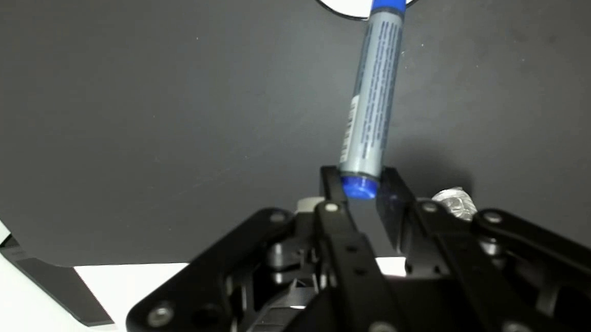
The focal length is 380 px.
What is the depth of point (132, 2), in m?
0.346
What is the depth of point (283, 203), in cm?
48.7
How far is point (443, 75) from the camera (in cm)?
36.5
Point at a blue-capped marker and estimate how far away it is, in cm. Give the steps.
Position in the image: (365, 140)
Edge pixels: (356, 76), (394, 82)
Size in pixels = sqrt((394 - 356)^2 + (82 - 76)^2) = 38 px
True size: about 1.7 cm
Distance = focal length * true size / size in pixels = 380 * 1.7 / 38 = 17.0 cm
